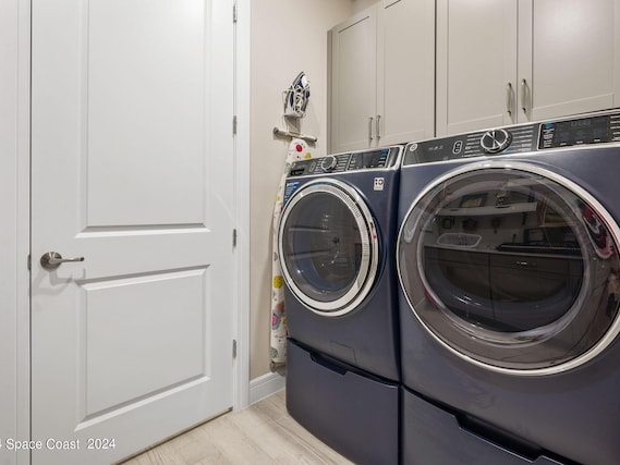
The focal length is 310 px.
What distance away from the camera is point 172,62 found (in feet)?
4.73

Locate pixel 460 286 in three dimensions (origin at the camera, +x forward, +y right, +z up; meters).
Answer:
(1.03, 0.50, -0.18)

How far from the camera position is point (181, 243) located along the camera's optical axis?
4.89 ft

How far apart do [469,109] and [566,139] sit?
68 cm

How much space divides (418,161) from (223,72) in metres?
1.12

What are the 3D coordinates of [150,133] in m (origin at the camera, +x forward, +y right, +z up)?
(1.39, -0.70, 0.44)

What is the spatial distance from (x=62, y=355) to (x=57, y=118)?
0.89m

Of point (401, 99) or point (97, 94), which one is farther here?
point (401, 99)

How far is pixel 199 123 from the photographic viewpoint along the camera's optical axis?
154cm

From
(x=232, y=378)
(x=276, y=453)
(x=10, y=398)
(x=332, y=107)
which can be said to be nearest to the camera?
(x=10, y=398)

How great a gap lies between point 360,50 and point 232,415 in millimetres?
2208

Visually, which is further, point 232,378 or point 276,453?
point 232,378

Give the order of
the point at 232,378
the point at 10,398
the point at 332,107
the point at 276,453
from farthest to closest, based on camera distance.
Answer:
the point at 332,107
the point at 232,378
the point at 276,453
the point at 10,398

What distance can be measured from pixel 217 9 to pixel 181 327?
1588 millimetres

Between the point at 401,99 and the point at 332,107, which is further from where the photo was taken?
the point at 332,107

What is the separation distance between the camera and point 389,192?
46.8 inches

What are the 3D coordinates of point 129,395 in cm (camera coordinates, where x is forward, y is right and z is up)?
(135, -78, -70)

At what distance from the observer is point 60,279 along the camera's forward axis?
1.18 meters

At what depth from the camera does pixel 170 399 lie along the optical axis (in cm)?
147

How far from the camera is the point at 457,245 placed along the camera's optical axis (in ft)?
3.36

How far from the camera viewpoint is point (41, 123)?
3.69 feet

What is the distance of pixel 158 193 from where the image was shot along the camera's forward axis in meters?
1.42

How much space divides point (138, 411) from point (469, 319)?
1.41 metres
